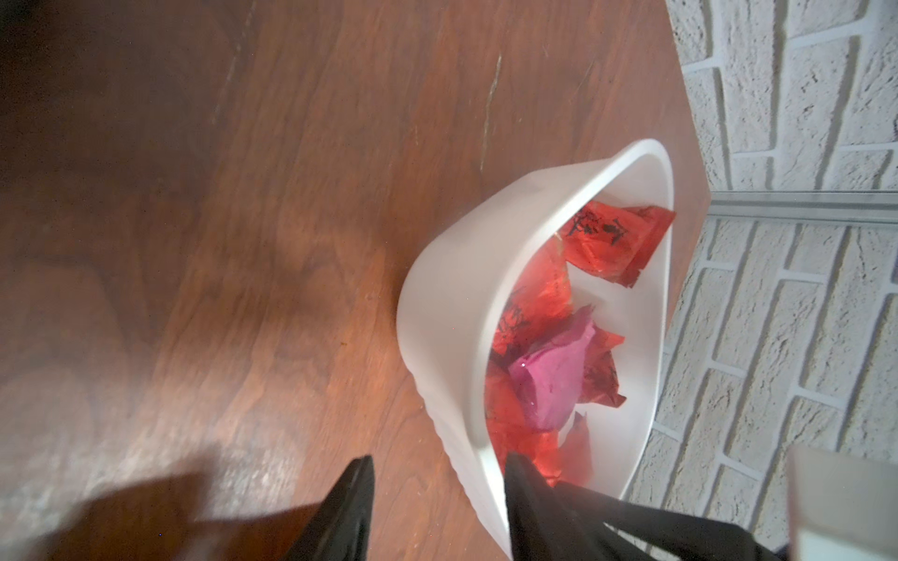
The red bag at x=538, y=308: left or right of the hand? Answer: right
how much further forward from the fingertips to the red bag at x=538, y=308
Measure in centimetres. Answer: 8.2
How far do you have to raise or lower the gripper, in its own frame, to point straight at the red bag at x=538, y=308 in centimetres? Use signs: + is up. Answer: 0.4
